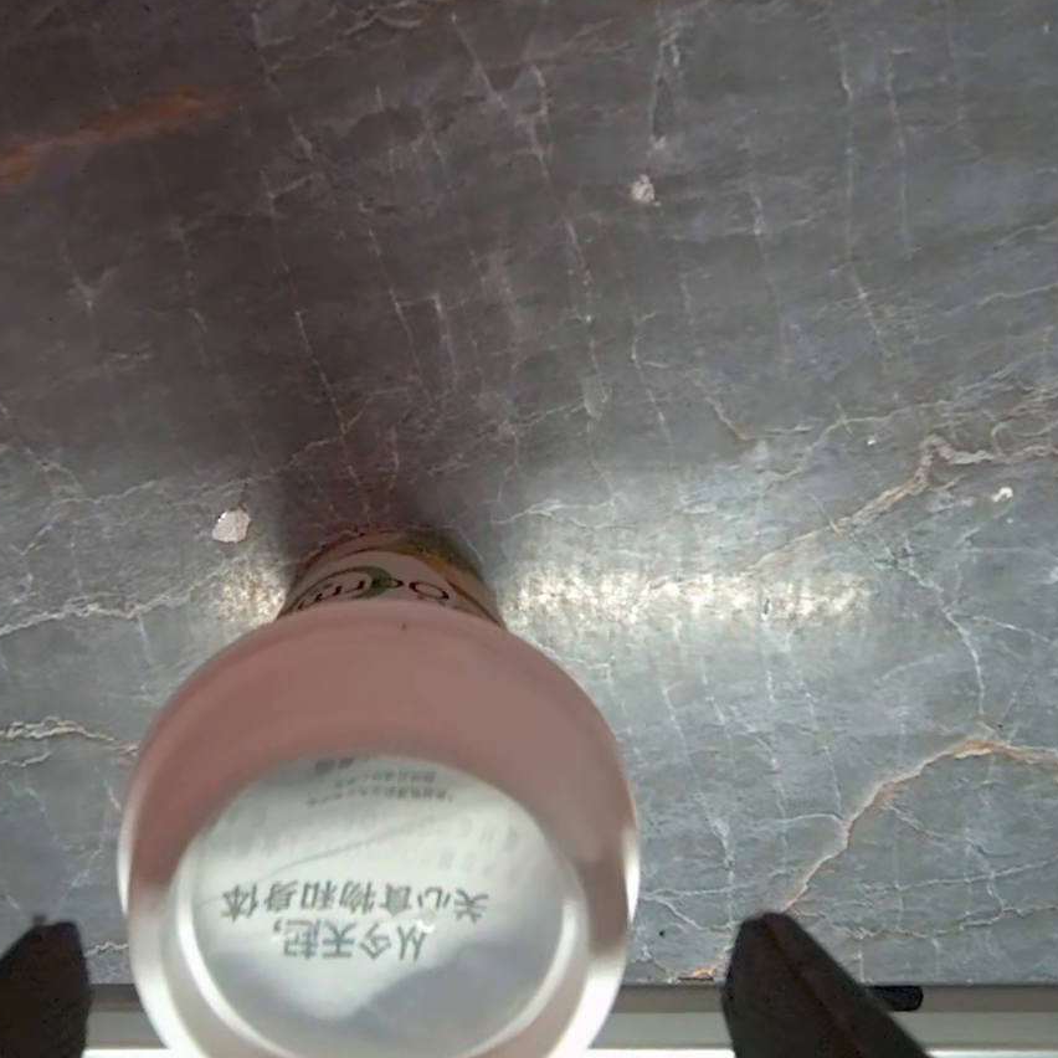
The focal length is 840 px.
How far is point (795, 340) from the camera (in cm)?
16.4
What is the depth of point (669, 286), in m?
0.161
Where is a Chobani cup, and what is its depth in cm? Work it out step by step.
Location: (380, 841)
Edges: (190, 1057), (573, 683)
Apparent size = sqrt((573 - 190)**2 + (1057 - 683)**2) = 535 px
True size ~ 6.8 cm
Distance from the camera = focal length * true size / apparent size = 840 * 6.8 / 535 = 10.7 cm
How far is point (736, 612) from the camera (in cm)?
18.0
